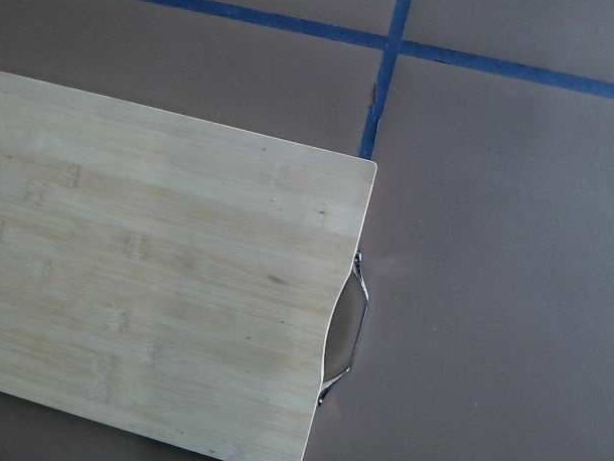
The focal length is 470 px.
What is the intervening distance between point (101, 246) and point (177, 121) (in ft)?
0.367

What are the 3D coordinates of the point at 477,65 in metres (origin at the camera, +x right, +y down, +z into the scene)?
(0.124, -0.120, 0.336)

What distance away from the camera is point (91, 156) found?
1.168 feet

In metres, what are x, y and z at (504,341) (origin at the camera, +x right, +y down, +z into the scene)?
(0.146, 0.082, 0.343)

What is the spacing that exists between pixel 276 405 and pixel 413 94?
253 millimetres

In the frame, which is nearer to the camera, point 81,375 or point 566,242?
point 566,242

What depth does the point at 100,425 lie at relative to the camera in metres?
0.372

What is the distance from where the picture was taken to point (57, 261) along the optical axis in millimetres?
361

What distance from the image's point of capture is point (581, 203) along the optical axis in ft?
1.096

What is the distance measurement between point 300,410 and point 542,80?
0.299 m

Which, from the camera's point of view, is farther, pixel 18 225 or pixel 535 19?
pixel 18 225

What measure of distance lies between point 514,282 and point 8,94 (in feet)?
1.348

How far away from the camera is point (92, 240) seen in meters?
0.358

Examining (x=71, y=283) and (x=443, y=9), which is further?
(x=71, y=283)

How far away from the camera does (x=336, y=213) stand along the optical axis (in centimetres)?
34.1

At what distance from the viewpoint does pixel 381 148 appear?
345 millimetres

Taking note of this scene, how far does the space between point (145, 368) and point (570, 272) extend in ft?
1.065

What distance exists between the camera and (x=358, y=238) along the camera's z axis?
1.118 feet

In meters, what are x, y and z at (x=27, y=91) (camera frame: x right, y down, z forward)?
(-0.216, -0.108, 0.360)

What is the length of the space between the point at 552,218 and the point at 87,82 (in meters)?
0.367

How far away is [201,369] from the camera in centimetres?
35.4
